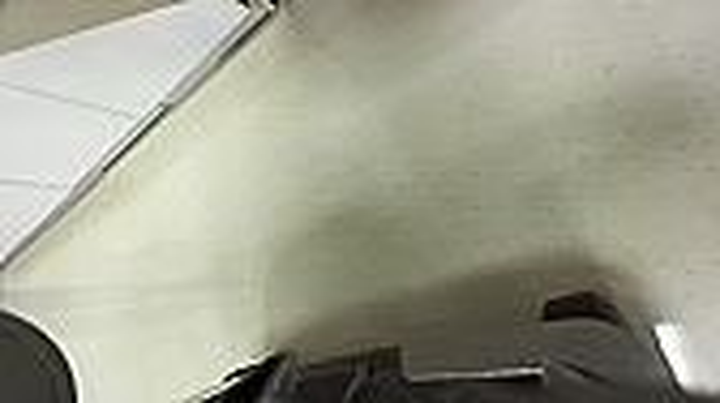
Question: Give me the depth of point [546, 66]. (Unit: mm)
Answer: About 556 mm.

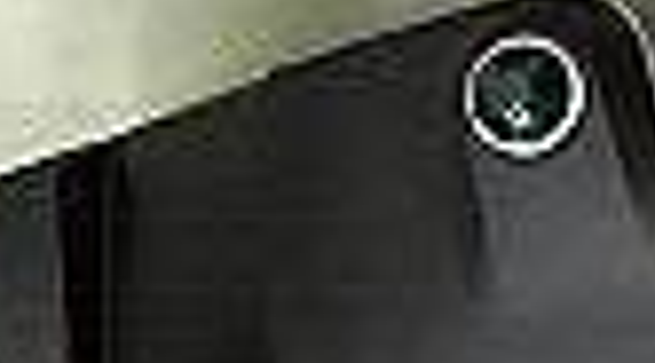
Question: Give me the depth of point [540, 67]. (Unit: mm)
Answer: About 297 mm.

